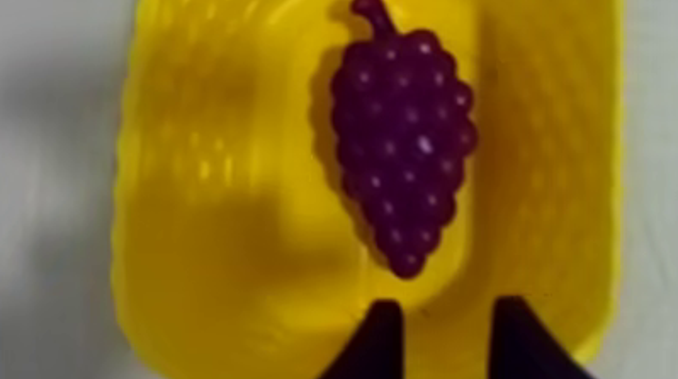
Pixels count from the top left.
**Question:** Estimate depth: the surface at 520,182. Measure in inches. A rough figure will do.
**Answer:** 12 in.

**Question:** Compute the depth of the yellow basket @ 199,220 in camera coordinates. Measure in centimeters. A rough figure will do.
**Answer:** That's 31 cm.

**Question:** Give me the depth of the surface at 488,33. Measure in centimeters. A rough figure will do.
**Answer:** Its depth is about 34 cm.

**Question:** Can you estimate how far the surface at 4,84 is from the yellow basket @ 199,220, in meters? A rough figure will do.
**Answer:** It comes to 0.18 m.

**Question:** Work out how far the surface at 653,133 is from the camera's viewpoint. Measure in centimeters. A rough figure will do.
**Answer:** Around 33 cm.

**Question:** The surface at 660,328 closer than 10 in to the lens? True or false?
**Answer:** false

